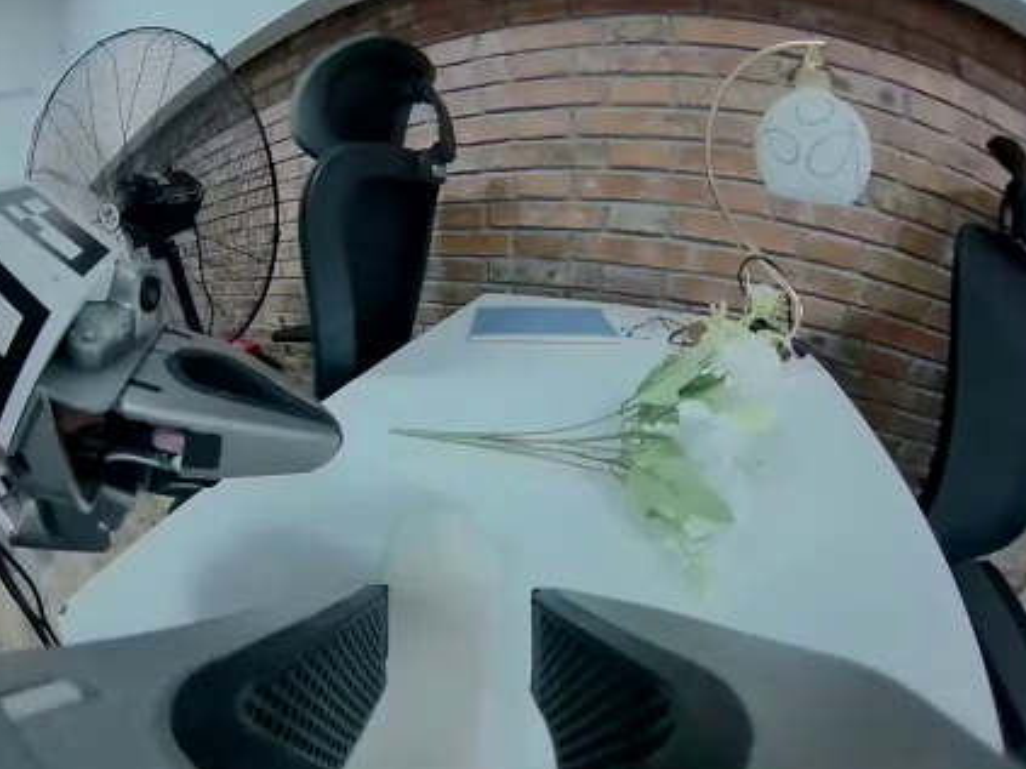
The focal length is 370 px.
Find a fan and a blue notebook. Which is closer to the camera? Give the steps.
Fan: at (187, 127), depth ≈ 92.5 cm
Blue notebook: at (510, 323), depth ≈ 56.2 cm
Compare the depths: 56.2 < 92.5
Answer: blue notebook
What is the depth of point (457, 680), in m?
0.159
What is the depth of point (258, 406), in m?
0.159
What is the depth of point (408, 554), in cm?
22.8
